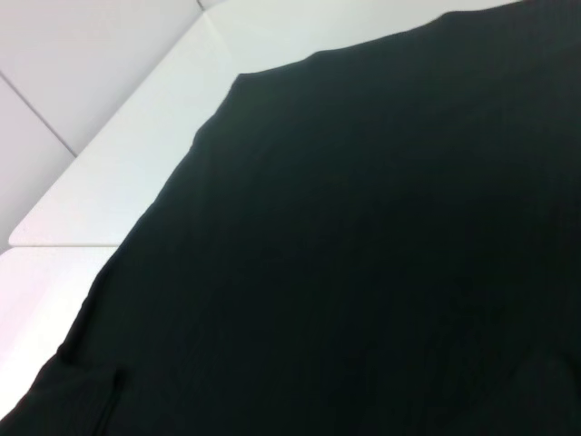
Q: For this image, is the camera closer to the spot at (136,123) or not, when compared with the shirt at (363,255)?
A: No.
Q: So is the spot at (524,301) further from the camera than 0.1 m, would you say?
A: Yes.
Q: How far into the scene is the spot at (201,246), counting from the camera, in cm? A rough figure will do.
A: Approx. 50 cm.
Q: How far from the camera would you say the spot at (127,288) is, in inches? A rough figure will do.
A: Approx. 20 in.
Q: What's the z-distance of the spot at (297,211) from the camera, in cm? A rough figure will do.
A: Approx. 46 cm.
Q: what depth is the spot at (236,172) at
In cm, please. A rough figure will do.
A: Approx. 56 cm.
